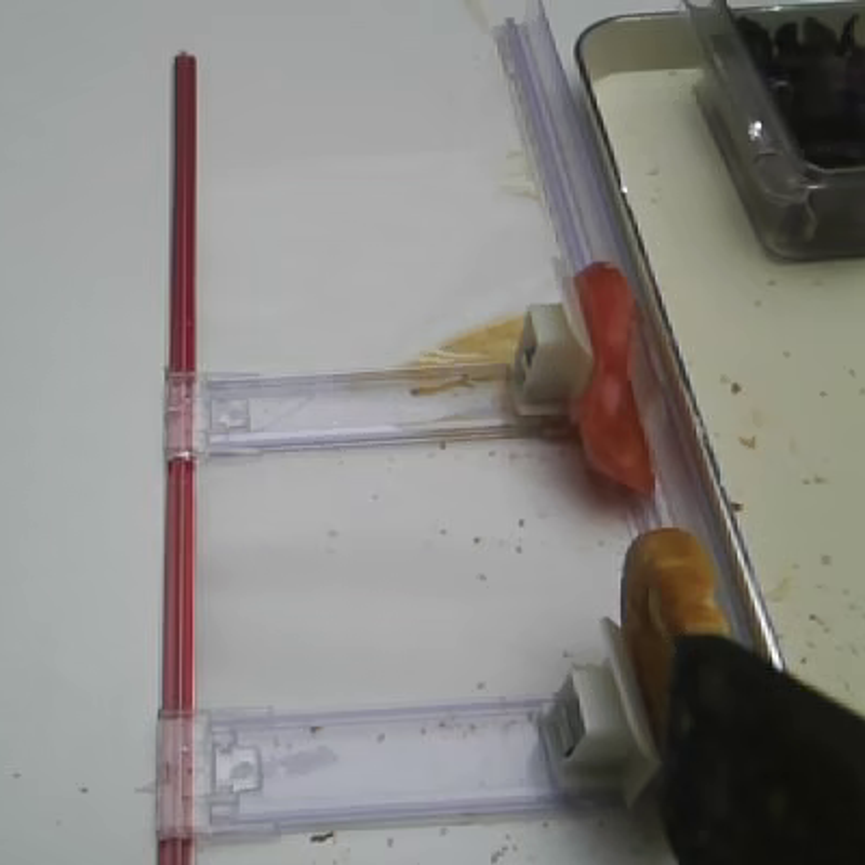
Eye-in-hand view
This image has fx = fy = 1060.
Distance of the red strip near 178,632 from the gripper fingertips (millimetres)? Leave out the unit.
243
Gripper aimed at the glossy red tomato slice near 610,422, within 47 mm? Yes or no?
No.
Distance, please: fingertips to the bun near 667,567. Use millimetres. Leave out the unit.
178
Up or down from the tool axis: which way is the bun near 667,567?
down
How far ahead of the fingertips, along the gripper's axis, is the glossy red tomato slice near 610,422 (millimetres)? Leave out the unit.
227
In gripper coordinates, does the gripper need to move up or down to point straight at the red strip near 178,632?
down
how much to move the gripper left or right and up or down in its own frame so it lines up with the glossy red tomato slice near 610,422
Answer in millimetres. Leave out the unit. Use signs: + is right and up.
[109, -43]
